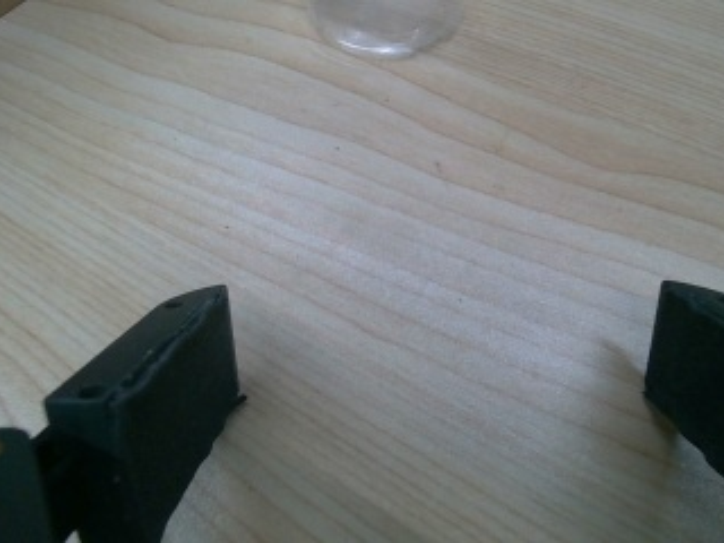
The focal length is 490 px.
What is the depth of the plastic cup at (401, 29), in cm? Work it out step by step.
True size ≈ 4.2 cm
Edge pixels: (317, 29), (455, 29)
Size in the image = 455 - 317 = 138 px
Depth = focal length × true size / size in the image = 490 × 4.2 / 138 = 14.9 cm
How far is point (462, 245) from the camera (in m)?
0.115
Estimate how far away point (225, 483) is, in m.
0.091
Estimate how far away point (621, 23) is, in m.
0.155
